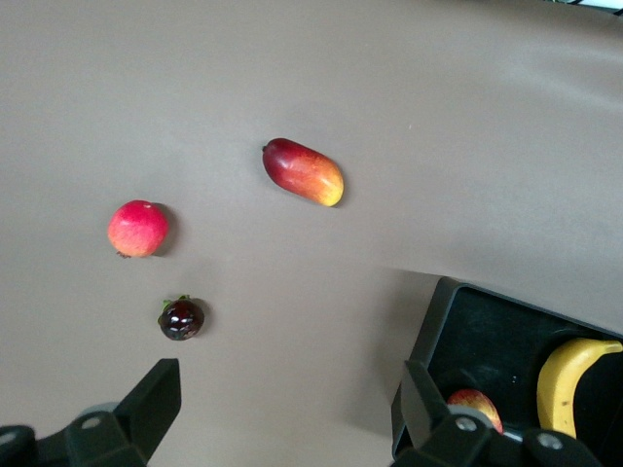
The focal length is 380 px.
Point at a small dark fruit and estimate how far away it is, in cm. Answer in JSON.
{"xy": [180, 319], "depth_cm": 53.2}
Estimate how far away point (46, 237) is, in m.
0.586
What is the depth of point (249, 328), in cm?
57.3
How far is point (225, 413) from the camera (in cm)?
58.9
